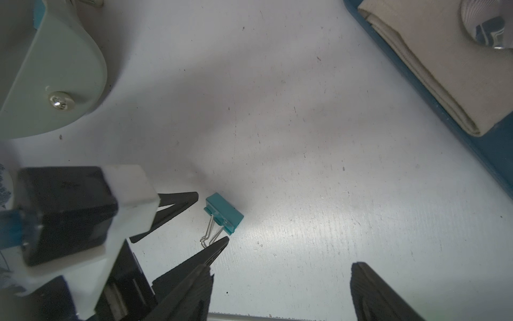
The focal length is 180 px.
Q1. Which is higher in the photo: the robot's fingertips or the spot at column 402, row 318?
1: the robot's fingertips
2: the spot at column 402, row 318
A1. 1

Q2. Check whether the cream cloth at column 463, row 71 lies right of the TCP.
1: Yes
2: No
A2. 1

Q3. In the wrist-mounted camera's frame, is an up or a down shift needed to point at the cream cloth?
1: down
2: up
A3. 2

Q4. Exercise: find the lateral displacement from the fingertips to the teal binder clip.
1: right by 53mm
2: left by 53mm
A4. 2

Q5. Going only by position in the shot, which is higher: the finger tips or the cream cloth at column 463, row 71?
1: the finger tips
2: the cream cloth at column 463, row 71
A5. 2

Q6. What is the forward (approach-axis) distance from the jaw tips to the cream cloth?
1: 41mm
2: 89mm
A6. 2

